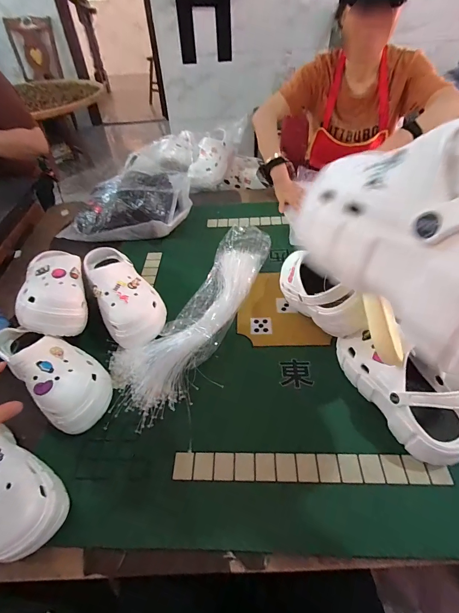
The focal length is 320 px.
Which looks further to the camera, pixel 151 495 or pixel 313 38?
pixel 313 38

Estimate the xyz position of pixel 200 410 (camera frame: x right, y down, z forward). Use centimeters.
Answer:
(-4.9, 17.4, 54.0)

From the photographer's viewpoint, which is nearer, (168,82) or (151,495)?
(151,495)

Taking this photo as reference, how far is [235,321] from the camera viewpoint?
2.212ft

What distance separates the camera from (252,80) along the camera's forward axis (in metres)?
2.349

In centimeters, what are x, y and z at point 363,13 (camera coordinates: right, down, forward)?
(32.9, -72.0, 79.4)

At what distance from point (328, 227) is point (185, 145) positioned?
989 mm

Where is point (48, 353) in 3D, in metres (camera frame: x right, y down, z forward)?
(-0.304, 0.078, 0.541)

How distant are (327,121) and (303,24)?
170.8cm

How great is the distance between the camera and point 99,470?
49.6 cm

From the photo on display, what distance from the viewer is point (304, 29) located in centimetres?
215.7

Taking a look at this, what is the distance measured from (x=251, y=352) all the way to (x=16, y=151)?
101.8 cm

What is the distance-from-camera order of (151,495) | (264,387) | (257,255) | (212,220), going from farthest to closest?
(212,220) > (257,255) > (264,387) > (151,495)

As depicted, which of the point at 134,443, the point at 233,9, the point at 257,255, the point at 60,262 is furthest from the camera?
the point at 233,9

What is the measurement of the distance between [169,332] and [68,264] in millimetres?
243

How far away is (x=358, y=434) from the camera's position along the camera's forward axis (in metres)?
0.504

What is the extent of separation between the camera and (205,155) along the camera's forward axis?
3.495 ft

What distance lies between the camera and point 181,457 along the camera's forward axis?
0.500 m

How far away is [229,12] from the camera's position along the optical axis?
201.7 cm

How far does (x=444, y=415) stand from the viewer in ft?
1.507

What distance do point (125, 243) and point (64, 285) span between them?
320mm

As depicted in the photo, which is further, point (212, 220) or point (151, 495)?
point (212, 220)

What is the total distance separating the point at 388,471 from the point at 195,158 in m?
1.008
